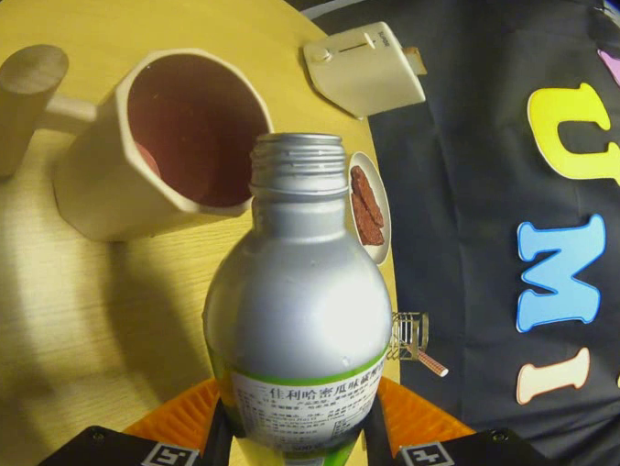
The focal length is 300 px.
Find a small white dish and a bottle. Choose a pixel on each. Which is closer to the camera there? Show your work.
Small white dish: at (379, 251), depth: about 48.8 cm
Bottle: at (298, 313), depth: about 7.4 cm
Depths: 7.4 < 48.8
Closer to the camera: bottle
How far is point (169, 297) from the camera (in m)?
0.196
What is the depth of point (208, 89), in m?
0.127
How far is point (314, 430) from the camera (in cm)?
8.7
